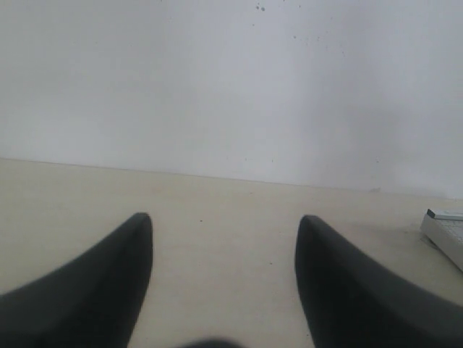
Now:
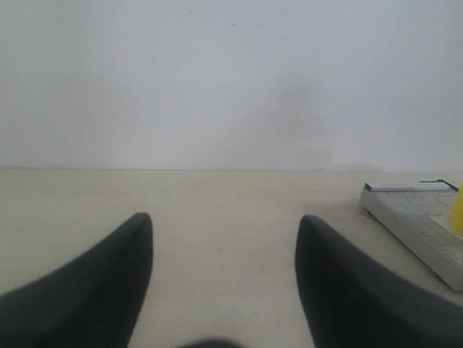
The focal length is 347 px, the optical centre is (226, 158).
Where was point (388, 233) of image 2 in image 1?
[451, 265]
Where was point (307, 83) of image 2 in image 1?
[369, 100]
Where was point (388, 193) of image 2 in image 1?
[454, 222]
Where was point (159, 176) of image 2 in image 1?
[211, 184]
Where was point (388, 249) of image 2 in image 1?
[451, 283]
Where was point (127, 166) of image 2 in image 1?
[182, 171]
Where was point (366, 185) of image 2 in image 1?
[429, 211]
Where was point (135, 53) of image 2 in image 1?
[198, 63]
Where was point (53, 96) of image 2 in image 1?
[120, 101]
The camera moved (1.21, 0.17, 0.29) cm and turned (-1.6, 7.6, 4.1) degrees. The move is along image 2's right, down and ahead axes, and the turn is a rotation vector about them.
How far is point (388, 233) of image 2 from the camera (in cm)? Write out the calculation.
In image 1: (451, 265)
Lens distortion: small
With the camera's turn undone = (451, 265) rotated by (1.6, -7.6, -4.1) degrees = (395, 234)
Shift in x = 395 − 388 = 7 px, too small to triangulate
Depth by eye ≈ 55.2 cm
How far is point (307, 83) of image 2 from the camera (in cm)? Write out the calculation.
In image 1: (369, 100)
Lens distortion: small
With the camera's turn undone = (369, 100) rotated by (1.6, -7.6, -4.1) degrees = (314, 85)
Shift in x = 314 − 307 = 7 px, too small to triangulate
Depth by eye ≈ 66.6 cm
